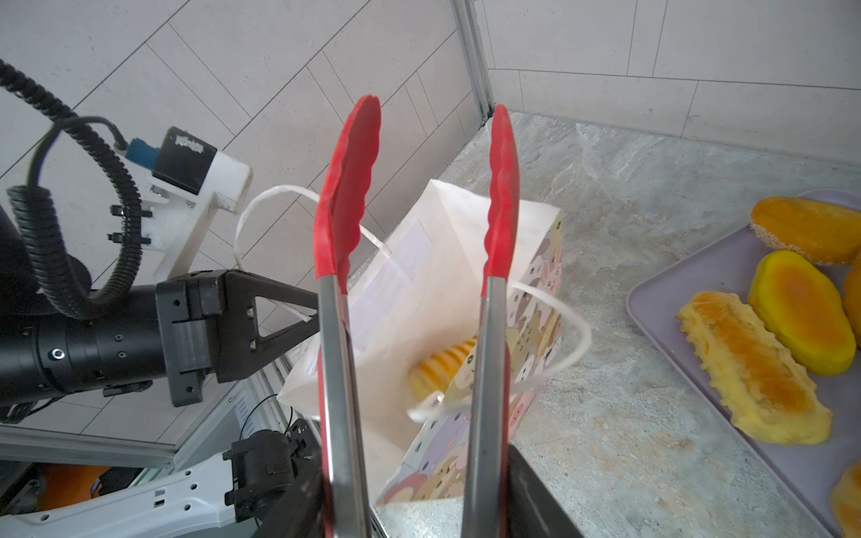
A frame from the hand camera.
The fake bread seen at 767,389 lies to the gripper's right.
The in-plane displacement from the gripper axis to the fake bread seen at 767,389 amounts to 13.0 inches right and 4.5 inches down.
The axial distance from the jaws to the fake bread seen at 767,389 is 5.8 inches.
